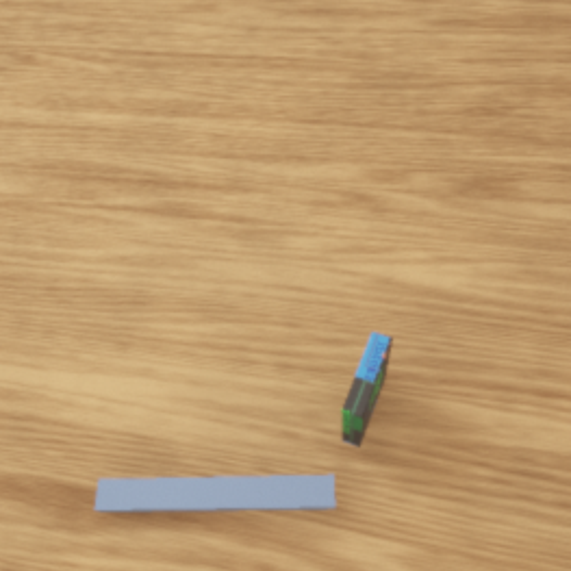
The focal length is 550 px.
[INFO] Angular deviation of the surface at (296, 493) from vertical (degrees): 90
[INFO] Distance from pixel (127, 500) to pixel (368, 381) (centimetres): 15.6
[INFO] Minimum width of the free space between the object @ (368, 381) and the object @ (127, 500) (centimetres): 2.2
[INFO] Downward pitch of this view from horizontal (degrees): 60
